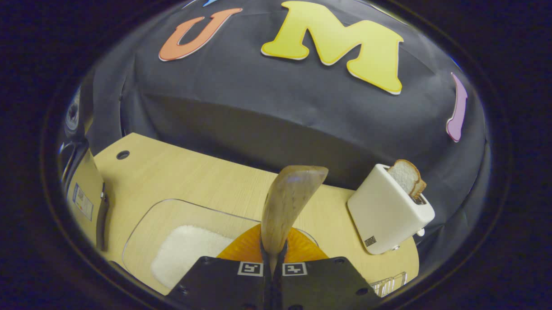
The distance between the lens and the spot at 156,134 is 47.0 cm.
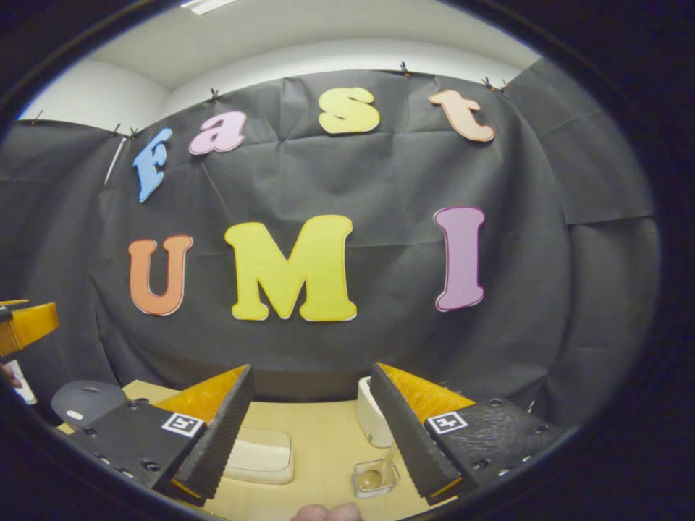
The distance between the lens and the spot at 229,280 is 58.9 cm.
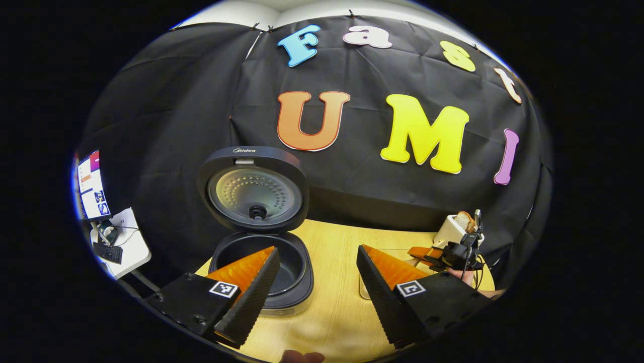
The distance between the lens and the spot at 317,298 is 29.9 cm.
